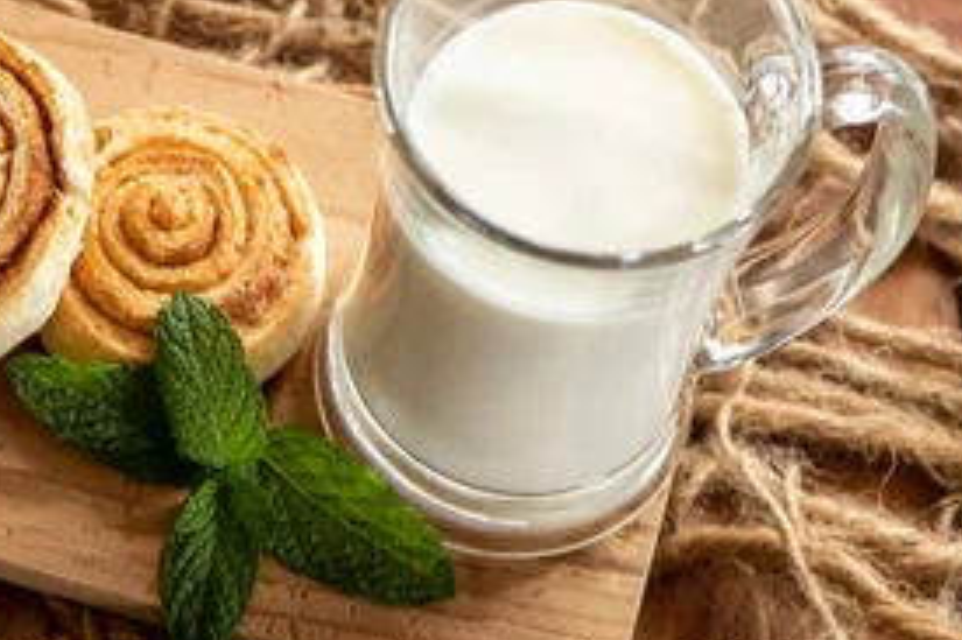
the mint sprig at column 236, row 480 estimated length: 0.094 m.
the mint sprig at column 236, row 480 distance from the glass mug at column 571, row 326: 0.081 m.
the glass mug at column 571, row 326 depth estimate: 0.676 m.
